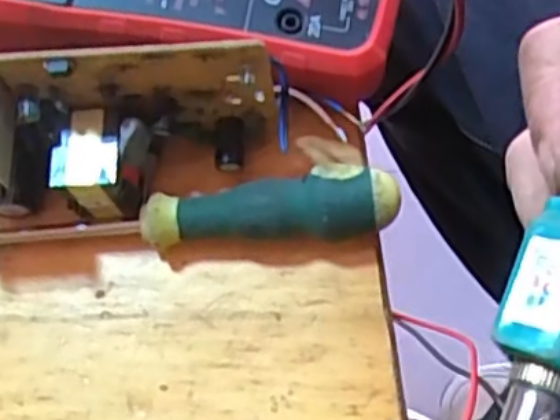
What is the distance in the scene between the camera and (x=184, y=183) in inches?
11.45

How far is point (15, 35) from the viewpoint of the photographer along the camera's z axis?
0.27 m

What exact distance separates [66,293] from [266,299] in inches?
2.71

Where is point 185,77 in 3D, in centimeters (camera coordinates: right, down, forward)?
(-2.9, -4.1, 25.1)

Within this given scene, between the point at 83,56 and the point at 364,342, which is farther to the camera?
the point at 364,342

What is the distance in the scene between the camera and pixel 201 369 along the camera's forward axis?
0.27m

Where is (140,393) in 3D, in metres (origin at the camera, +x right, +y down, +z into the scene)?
(-0.045, 0.060, 0.272)

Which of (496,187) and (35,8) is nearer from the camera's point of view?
(35,8)

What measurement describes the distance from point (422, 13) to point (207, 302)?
31.0 cm

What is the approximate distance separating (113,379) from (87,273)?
0.122 ft

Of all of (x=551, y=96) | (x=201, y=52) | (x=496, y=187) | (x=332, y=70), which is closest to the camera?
(x=551, y=96)

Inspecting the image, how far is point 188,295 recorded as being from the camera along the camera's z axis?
0.28 m

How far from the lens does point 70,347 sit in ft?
0.91

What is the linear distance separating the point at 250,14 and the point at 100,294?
0.11m

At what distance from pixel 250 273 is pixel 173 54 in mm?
82

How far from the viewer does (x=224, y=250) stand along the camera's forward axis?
0.925 feet

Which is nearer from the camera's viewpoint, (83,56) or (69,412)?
(83,56)

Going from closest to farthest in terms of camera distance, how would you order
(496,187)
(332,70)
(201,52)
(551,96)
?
(551,96) → (201,52) → (332,70) → (496,187)

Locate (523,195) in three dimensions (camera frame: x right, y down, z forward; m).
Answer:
(0.067, -0.004, 0.217)

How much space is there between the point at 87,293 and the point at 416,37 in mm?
314

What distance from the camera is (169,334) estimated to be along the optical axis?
0.28 metres

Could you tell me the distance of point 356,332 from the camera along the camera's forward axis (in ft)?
0.89

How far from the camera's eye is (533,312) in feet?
0.57
